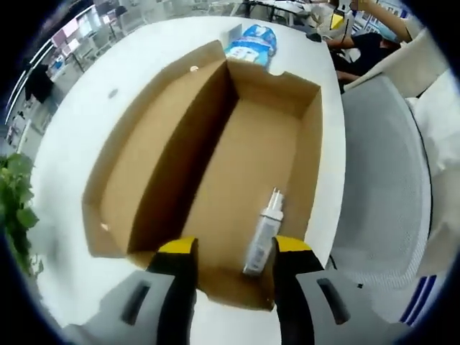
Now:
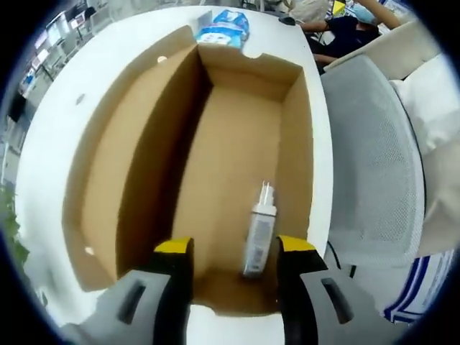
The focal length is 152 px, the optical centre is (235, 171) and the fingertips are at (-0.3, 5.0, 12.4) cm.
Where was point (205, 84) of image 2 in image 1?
[232, 96]
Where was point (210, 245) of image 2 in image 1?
[218, 241]
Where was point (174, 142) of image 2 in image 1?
[198, 146]
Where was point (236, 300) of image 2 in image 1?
[235, 294]
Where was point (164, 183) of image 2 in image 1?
[185, 181]
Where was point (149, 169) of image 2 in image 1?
[174, 167]
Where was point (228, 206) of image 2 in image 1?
[239, 207]
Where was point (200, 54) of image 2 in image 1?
[228, 69]
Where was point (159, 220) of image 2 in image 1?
[176, 212]
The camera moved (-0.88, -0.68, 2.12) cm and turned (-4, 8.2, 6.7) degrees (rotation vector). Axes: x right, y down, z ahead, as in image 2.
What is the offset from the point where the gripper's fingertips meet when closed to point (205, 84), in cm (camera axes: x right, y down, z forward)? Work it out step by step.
Match in image 1: (232, 96)
Lens distortion: too large to triangulate
Estimated depth ≈ 22.5 cm
Right of the camera ≈ -5.0 cm
Down from the camera ≈ -14.7 cm
From the fingertips = (right, down, depth) − fingertips = (-5.0, -14.7, 22.5) − (-0.3, 5.0, 12.4) = (-4.7, -19.7, 10.1) cm
Would the fingertips close on that exact spot? no
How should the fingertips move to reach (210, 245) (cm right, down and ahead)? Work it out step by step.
Match in image 1: (218, 241)
Lens distortion: too large to triangulate
Estimated depth ≈ 17.4 cm
Right of the camera ≈ -3.2 cm
Down from the camera ≈ 9.4 cm
From the fingertips = (right, down, depth) − fingertips = (-3.2, 9.4, 17.4) − (-0.3, 5.0, 12.4) = (-2.9, 4.4, 5.0) cm
Would the fingertips close on that exact spot? no
